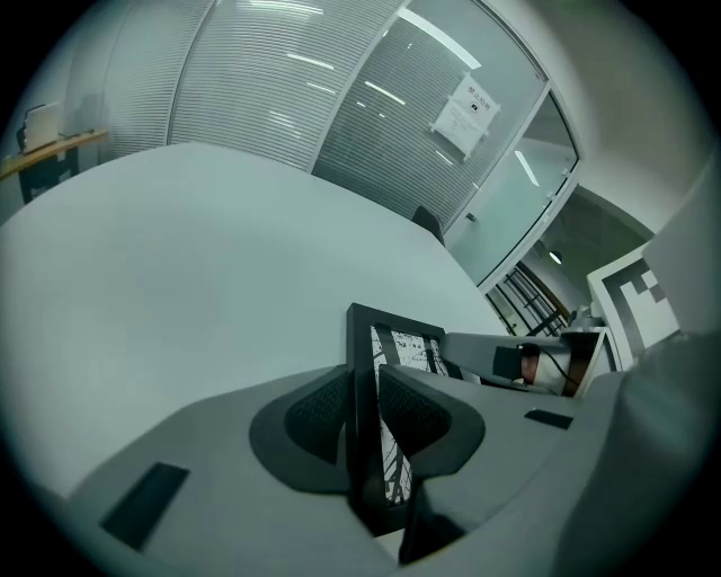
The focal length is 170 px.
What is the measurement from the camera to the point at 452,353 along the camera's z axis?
5.27 inches

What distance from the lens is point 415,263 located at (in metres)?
0.356

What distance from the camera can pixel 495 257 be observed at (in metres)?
1.754

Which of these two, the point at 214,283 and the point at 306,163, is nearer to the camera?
the point at 214,283

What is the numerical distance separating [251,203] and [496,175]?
5.377 feet

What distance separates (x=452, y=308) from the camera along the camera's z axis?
0.288m

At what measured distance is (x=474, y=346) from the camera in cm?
11.5

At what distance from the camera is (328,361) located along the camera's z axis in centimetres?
12.7

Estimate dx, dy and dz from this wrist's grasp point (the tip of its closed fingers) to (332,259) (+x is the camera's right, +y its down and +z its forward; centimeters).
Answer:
(-4.7, -9.0, 11.8)

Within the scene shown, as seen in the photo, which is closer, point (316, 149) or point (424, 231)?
point (424, 231)

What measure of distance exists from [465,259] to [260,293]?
255.6 centimetres

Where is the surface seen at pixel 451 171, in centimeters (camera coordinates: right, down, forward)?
(63.9, -82.1, 100.0)

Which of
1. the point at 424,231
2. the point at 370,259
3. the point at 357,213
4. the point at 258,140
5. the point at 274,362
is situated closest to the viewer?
the point at 274,362

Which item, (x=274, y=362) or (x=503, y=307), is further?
(x=503, y=307)

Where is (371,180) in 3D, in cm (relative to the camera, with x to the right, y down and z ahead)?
(6.3, -70.2, 102.4)

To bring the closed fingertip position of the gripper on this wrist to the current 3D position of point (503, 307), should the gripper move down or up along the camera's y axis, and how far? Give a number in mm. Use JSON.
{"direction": "down", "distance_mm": 217}

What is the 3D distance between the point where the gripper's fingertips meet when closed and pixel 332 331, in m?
0.053

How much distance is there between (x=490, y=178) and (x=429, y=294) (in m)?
1.444

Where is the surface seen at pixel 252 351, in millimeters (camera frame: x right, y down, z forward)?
(-77, 46, 105)

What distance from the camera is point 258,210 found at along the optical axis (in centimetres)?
23.4

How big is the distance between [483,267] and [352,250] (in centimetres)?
224.2

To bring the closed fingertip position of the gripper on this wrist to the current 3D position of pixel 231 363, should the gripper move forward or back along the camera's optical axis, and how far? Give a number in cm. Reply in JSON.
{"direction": "back", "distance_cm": 1.8}

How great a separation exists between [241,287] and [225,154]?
21.62 inches

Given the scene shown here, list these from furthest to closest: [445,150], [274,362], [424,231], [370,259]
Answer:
[445,150]
[424,231]
[370,259]
[274,362]

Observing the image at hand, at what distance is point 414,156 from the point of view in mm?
925

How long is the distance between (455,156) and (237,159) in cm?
127.5

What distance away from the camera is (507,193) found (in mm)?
1624
